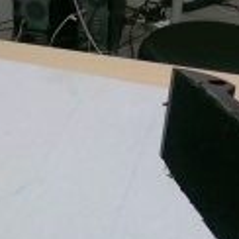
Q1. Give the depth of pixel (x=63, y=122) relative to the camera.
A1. Approx. 392 mm.

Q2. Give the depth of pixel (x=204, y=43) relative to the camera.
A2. Approx. 1030 mm.

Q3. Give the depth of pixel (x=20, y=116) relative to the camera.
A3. Approx. 396 mm.

